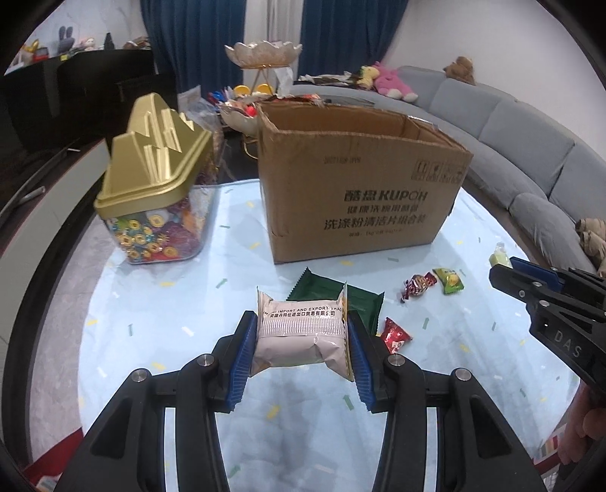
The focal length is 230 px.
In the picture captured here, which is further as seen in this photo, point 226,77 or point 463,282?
point 226,77

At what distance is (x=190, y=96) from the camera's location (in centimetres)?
38.1

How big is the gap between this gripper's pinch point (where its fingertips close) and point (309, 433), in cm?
10.6

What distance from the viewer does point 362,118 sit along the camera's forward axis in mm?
287

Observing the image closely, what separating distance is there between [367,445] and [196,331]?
0.609 feet

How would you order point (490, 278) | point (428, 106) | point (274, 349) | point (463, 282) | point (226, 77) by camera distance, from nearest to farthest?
point (274, 349) → point (490, 278) → point (463, 282) → point (428, 106) → point (226, 77)

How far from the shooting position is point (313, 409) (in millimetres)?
161

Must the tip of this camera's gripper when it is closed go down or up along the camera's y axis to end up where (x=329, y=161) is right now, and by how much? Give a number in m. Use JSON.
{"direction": "up", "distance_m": 0.114}

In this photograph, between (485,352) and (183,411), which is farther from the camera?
(485,352)

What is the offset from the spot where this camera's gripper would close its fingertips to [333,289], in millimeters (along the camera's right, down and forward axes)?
(34, -1, 105)

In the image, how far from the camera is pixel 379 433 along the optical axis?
0.472 ft

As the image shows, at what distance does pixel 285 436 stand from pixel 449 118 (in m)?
2.186

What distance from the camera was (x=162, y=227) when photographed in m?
0.223

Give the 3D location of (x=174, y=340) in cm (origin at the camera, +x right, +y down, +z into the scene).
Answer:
(-12.2, 8.1, 19.2)

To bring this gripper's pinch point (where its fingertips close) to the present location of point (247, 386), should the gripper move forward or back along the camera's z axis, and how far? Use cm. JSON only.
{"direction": "forward", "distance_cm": 4.0}

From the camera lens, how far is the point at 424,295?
244 millimetres

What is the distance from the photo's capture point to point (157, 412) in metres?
0.055

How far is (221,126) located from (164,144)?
0.417m

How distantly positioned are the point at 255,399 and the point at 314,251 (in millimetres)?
166

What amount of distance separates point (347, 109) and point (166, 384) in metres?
0.349

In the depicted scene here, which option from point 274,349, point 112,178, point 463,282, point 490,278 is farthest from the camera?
point 463,282

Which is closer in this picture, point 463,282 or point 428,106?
point 463,282

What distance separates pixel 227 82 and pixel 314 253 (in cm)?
250.5

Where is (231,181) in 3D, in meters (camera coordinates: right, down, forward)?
(-0.129, -0.141, 0.405)

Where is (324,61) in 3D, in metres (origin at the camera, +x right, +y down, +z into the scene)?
(0.269, -2.148, 1.882)

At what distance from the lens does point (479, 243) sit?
0.318 metres

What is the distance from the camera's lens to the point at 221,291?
0.237m
